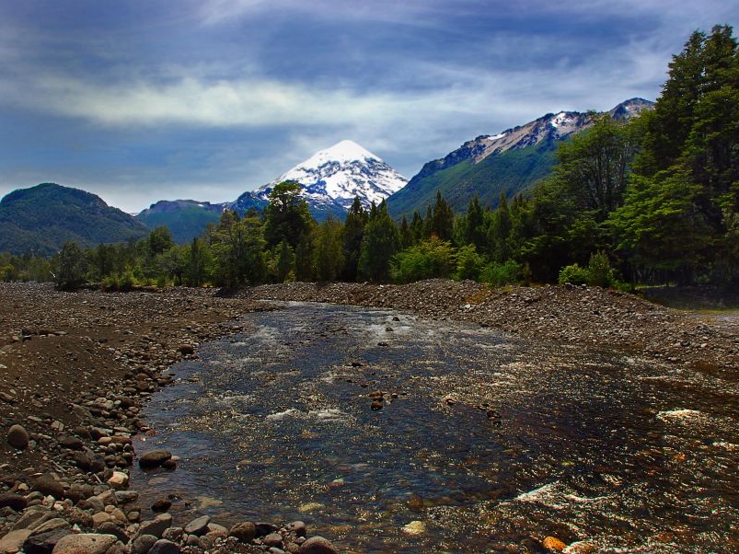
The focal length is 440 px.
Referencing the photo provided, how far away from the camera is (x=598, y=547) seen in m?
6.39

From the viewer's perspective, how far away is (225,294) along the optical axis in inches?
2485

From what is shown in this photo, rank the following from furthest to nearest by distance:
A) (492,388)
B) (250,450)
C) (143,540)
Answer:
(492,388) > (250,450) > (143,540)

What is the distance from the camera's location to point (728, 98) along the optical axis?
32281mm

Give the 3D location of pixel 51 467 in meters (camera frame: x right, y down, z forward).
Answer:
(-5.85, 3.53, 8.31)

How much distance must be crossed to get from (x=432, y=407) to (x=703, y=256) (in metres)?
30.2

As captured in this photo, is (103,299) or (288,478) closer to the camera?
(288,478)

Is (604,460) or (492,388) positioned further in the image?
(492,388)

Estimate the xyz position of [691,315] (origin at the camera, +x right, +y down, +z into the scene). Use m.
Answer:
(18.26, 2.17, 24.16)

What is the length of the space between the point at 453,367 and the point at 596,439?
7.68 metres

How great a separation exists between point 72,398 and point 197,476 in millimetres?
5432

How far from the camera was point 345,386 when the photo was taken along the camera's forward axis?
1520cm

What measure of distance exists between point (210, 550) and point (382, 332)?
2082 cm

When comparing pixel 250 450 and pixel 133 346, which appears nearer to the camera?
pixel 250 450

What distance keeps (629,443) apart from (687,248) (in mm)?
28510

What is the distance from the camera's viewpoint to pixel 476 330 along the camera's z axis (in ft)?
89.3

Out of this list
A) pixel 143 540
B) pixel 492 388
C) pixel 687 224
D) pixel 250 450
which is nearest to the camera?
pixel 143 540

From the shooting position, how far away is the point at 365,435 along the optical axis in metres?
10.9

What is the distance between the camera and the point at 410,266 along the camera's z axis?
188ft

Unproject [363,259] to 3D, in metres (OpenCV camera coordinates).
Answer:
(-0.90, -2.66, 65.77)

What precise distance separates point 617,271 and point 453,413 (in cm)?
3254

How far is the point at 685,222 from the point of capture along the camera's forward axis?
31702 millimetres

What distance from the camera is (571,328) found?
24.8 metres
